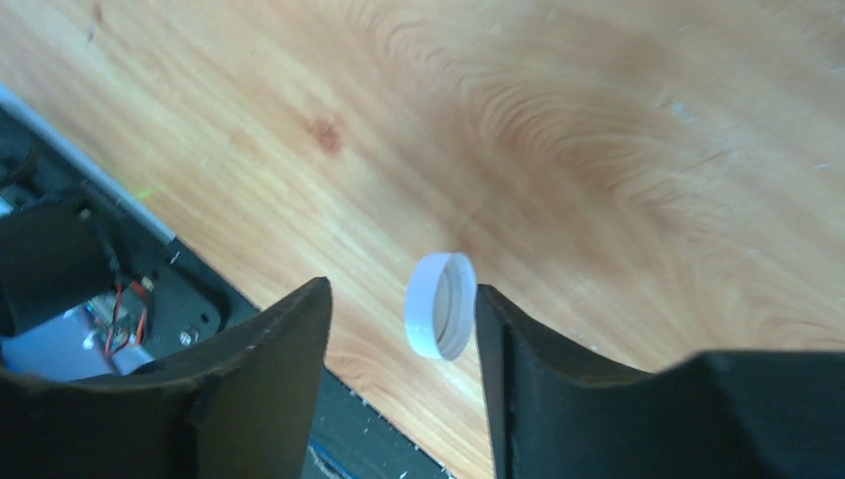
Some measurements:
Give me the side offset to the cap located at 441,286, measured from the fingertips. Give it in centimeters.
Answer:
My estimate is 1.4 centimeters to the right.
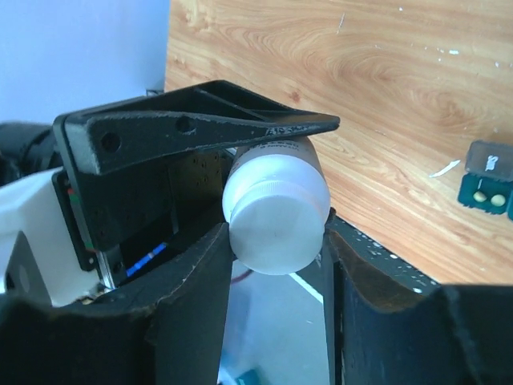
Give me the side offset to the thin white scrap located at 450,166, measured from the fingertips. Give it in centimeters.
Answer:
My estimate is 15.8 centimeters to the right.
